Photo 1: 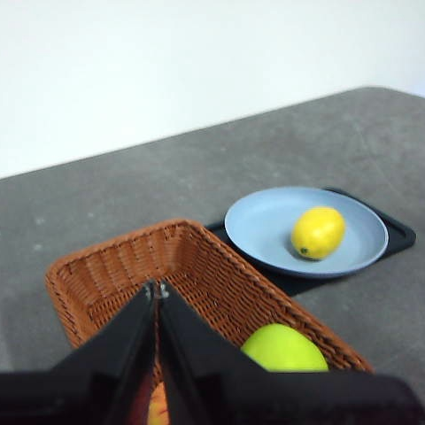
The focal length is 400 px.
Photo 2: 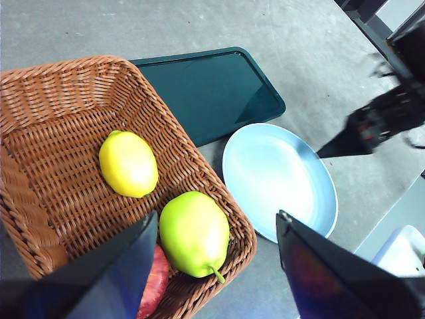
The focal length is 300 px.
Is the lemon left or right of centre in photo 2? Left
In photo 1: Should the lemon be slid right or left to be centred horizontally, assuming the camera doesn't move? Left
